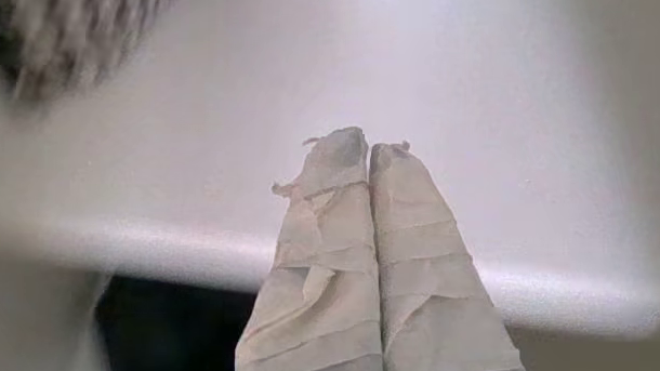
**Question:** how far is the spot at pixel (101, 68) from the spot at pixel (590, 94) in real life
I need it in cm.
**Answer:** I'd say 31.5 centimeters.

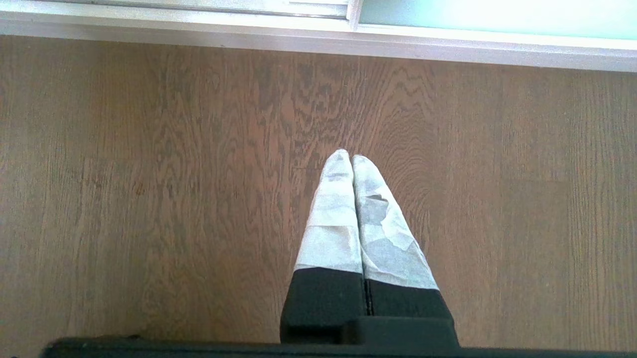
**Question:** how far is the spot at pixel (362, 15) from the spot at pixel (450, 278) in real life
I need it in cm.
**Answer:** I'd say 47.5 centimeters.

